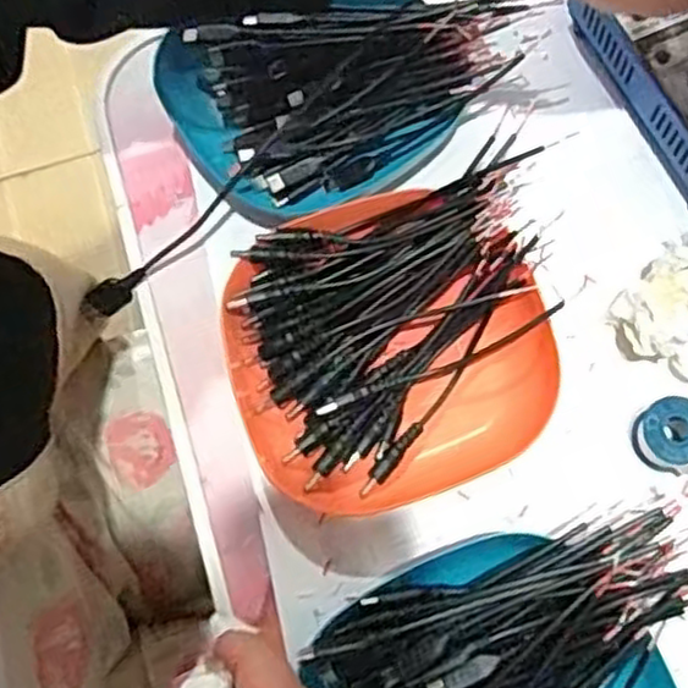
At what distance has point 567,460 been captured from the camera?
1.248ft

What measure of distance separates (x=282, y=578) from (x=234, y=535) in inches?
1.11

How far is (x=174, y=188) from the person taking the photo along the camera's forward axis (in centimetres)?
43.6

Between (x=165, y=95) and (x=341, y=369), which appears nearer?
(x=341, y=369)

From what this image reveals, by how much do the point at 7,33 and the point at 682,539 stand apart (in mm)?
317

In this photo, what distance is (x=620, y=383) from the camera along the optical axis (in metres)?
0.388

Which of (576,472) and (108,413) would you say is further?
(108,413)

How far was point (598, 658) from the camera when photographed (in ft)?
1.062

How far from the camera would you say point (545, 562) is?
0.337 meters

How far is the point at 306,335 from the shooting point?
0.380 m

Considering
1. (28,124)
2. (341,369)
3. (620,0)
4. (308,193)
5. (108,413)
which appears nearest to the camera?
(620,0)

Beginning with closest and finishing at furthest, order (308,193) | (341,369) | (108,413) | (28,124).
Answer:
(341,369)
(308,193)
(108,413)
(28,124)

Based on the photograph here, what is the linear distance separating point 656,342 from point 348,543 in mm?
167

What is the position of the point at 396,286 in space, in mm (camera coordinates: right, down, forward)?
(25, -27, 379)

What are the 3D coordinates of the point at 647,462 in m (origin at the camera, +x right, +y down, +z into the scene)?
(0.141, 0.055, 0.376)

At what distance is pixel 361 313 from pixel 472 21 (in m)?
0.161

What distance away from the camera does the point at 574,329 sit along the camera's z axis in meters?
0.393

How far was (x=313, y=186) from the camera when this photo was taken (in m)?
0.415

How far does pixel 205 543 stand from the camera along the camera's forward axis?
380 millimetres

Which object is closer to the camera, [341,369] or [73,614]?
[341,369]

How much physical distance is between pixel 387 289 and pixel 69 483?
0.215m

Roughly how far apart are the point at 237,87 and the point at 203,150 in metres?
0.037

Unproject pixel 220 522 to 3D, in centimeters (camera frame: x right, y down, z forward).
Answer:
(-5.1, 7.6, 38.1)
